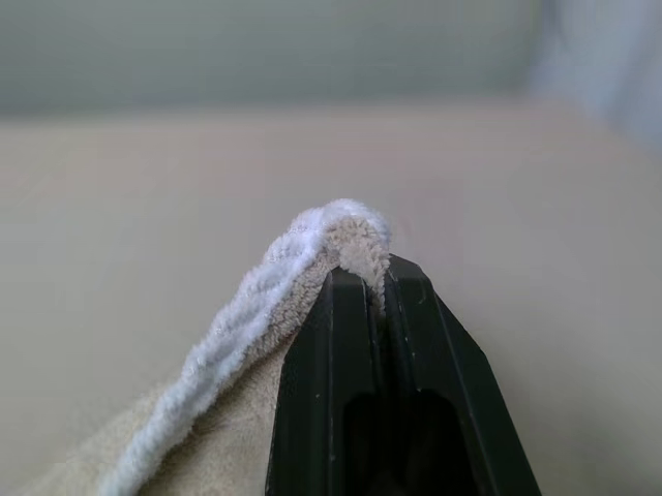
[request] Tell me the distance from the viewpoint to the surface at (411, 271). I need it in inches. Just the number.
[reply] 3.2
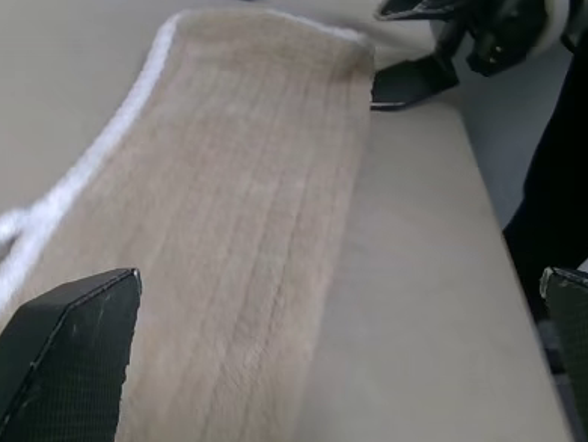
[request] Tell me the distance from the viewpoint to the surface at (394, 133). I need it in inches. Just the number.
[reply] 13.4
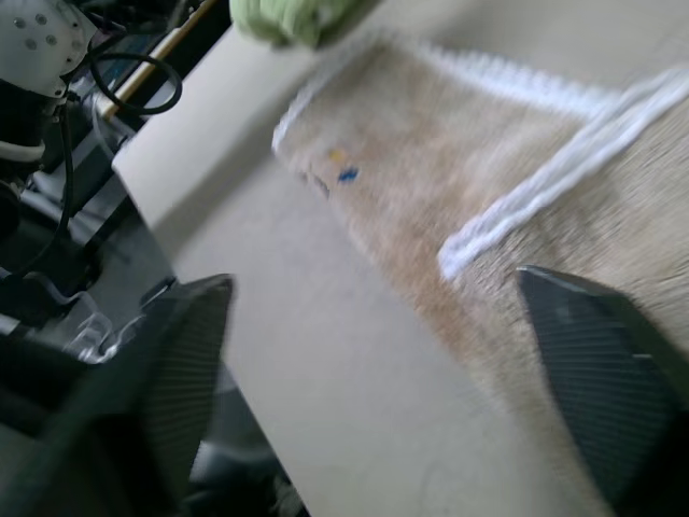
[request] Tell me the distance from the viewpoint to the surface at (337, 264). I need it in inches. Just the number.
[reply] 8.2
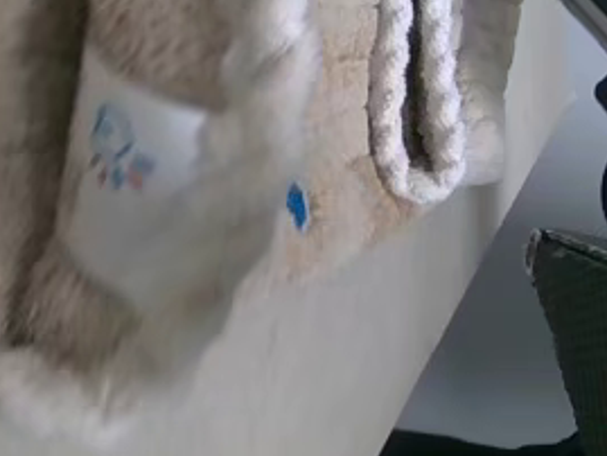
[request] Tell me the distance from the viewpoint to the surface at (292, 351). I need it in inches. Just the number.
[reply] 8.1
